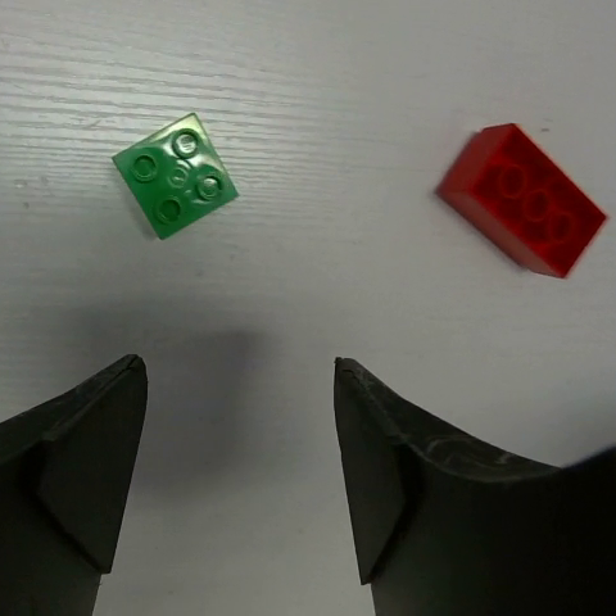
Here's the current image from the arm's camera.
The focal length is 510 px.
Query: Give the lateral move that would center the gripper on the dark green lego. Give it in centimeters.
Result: Left: 2.1cm
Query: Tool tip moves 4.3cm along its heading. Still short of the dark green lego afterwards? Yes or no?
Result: Yes
